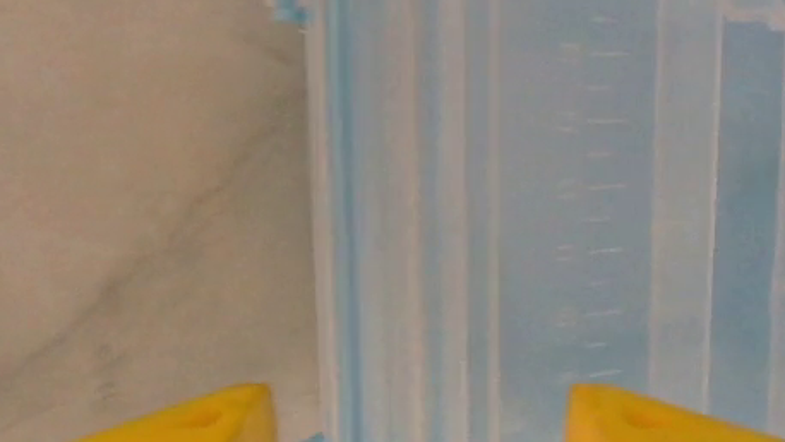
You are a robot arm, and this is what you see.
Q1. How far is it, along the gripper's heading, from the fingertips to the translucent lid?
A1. 164 mm along the approach axis.

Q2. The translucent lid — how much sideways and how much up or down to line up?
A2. That's 77 mm to the right and 22 mm up.

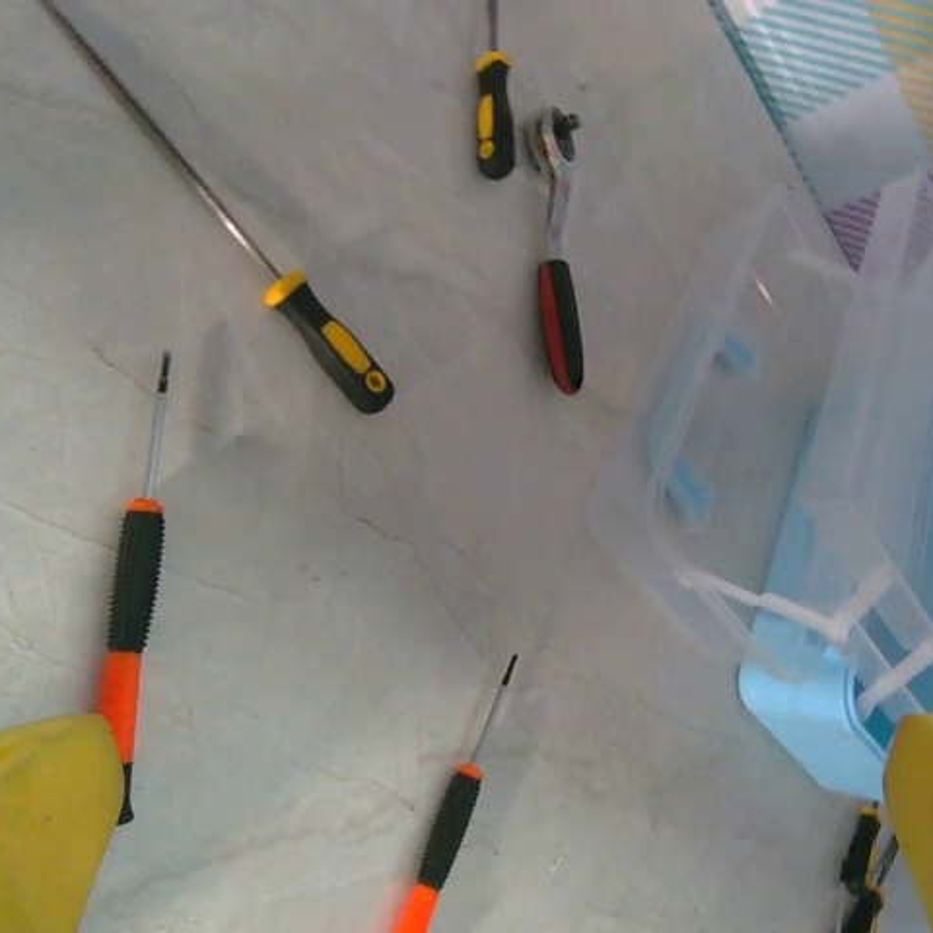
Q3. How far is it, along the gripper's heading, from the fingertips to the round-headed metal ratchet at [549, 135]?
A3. 345 mm along the approach axis.

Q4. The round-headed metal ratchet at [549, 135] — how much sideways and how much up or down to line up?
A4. That's 26 mm to the right and 56 mm up.

